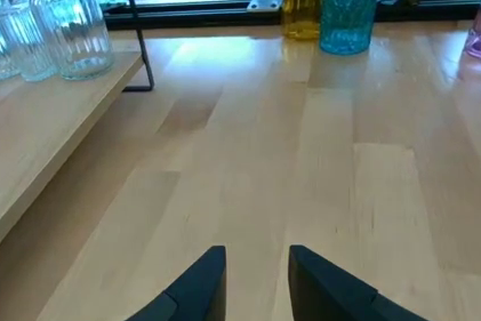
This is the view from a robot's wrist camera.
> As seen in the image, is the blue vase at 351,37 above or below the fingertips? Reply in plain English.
In the image, the blue vase at 351,37 is above the fingertips.
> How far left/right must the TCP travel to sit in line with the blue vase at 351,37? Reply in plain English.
Measured sideways from the fingers, the position of the blue vase at 351,37 is 14.5 cm right.
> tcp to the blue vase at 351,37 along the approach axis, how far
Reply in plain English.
Projected onto the approach axis, the distance from the fingertips to the blue vase at 351,37 comes to 38.5 cm.
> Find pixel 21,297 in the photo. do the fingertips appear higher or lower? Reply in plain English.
In the photo, the fingertips appear higher than pixel 21,297.
